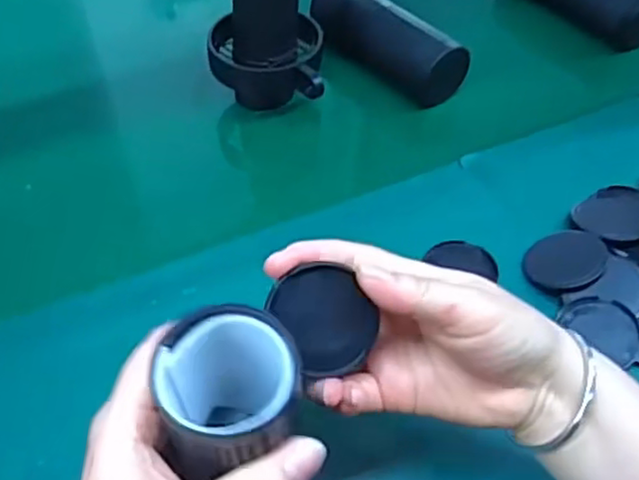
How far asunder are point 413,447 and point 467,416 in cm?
7.3

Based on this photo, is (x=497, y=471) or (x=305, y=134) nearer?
(x=497, y=471)

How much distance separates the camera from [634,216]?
0.491 meters

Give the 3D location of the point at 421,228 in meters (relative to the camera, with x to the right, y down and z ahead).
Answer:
(0.075, -0.008, 0.506)

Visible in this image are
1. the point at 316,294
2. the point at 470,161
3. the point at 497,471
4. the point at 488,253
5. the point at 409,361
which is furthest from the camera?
the point at 470,161

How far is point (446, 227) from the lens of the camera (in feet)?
1.649

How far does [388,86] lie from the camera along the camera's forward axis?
0.633 metres

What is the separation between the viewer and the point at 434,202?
0.521 m

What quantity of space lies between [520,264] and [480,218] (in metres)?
0.049

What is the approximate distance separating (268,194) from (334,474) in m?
0.378

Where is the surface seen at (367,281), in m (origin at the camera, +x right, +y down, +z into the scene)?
(0.020, 0.018, 0.287)

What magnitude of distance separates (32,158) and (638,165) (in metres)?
0.515

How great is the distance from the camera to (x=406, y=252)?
49.2 cm

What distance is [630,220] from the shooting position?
1.601 ft

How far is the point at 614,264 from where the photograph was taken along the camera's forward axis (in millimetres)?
454

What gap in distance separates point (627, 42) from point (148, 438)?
0.602 m

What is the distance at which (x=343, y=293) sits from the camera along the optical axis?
294mm

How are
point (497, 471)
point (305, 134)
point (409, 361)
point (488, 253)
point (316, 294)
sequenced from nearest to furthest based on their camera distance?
point (316, 294), point (409, 361), point (497, 471), point (488, 253), point (305, 134)

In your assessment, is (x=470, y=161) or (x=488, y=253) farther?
(x=470, y=161)

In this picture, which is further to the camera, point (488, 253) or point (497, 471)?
point (488, 253)

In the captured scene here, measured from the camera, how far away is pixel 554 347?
310 mm

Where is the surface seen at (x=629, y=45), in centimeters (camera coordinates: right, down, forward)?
(29.0, -18.2, 66.0)

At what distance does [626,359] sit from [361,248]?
0.685ft
